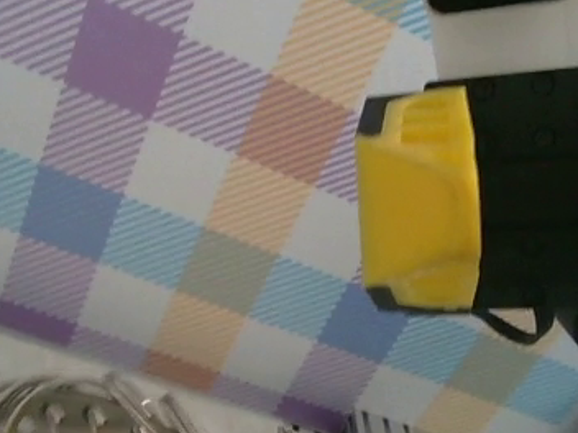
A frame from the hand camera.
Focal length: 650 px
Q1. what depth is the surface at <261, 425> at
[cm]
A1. 70.0 centimeters

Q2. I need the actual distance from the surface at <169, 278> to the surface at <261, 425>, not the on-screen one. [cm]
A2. 19.2 centimeters

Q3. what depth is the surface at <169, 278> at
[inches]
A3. 28.0 inches

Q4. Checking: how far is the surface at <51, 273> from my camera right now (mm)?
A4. 702 millimeters

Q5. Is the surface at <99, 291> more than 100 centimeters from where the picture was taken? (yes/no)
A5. No

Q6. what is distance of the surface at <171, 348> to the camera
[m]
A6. 0.749 meters

